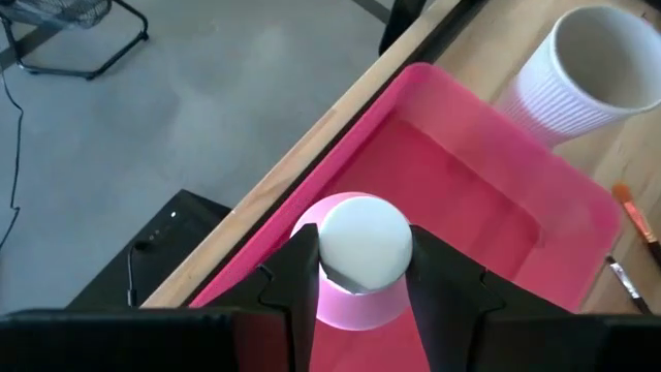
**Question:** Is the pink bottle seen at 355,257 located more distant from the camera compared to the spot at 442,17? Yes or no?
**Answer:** No

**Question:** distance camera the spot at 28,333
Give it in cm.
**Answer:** Maybe 3.4 centimetres.

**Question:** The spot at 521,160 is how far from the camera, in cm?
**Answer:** The spot at 521,160 sits about 25.8 centimetres away.

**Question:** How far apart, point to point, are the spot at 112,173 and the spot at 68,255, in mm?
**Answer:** Looks like 293 millimetres.

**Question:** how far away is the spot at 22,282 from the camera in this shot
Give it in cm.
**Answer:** It's 102.1 centimetres away.

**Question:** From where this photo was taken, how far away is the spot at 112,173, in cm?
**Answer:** Maybe 114.1 centimetres.

